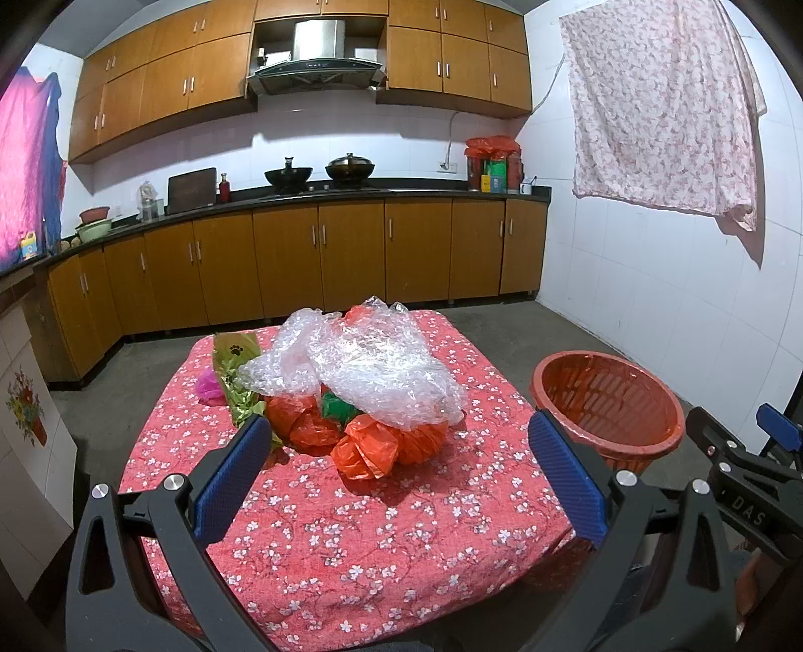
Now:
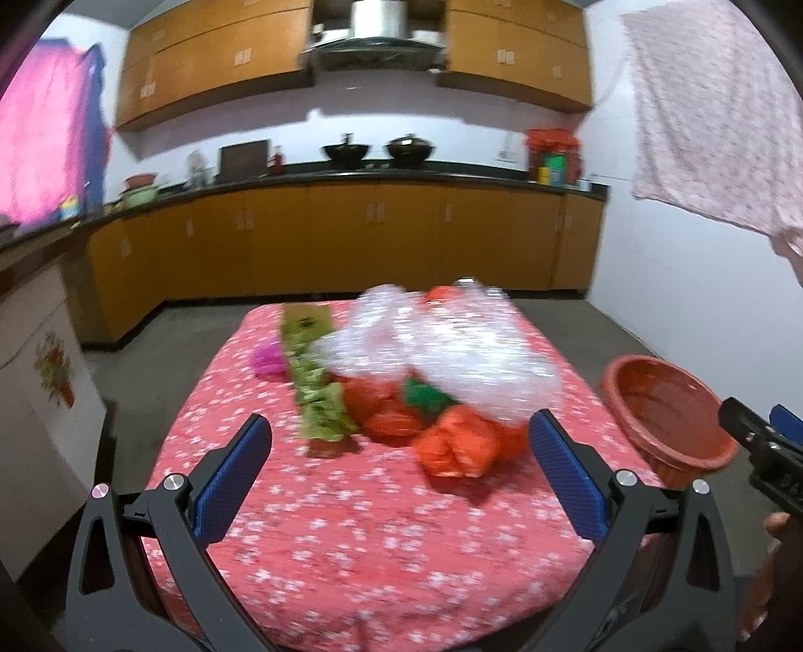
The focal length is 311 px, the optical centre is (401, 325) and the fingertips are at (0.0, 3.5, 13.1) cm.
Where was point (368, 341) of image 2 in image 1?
[288, 362]
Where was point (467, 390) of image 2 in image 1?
[367, 400]
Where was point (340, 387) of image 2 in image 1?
[265, 405]
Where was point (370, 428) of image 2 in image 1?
[295, 440]
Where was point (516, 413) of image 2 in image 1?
[410, 417]
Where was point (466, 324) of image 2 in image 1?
[371, 340]
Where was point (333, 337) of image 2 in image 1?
[257, 361]
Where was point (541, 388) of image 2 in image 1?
[430, 393]
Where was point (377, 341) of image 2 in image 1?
[297, 361]
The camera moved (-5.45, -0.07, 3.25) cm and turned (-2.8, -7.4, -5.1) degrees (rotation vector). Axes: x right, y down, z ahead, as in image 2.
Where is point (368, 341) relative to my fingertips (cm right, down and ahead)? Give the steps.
Match in image 1: (288, 362)
Lens distortion: too large to triangulate
Depth by eye ~ 31.4 cm
Right of the camera = (x - centre x) * depth / focal length = (368 - 401) * 31.4 / 311 = -3.3 cm
Down from the camera = (y - centre y) * depth / focal length = (341 - 325) * 31.4 / 311 = 1.6 cm
From the fingertips = (right, down, depth) - fingertips = (-3.3, 1.6, 31.4) - (0.0, 3.5, 13.1) = (-3.3, -1.9, 18.3) cm
Would closing now pinch that exact spot? no
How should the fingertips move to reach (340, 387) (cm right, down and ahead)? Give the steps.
Match in image 1: (265, 405)
Lens distortion: too large to triangulate
Depth by eye ~ 30.2 cm
Right of the camera ~ -6.1 cm
Down from the camera ~ 6.2 cm
From the fingertips = (right, down, depth) - fingertips = (-6.1, 6.2, 30.2) - (0.0, 3.5, 13.1) = (-6.1, 2.7, 17.1) cm
Would closing now pinch that exact spot? no
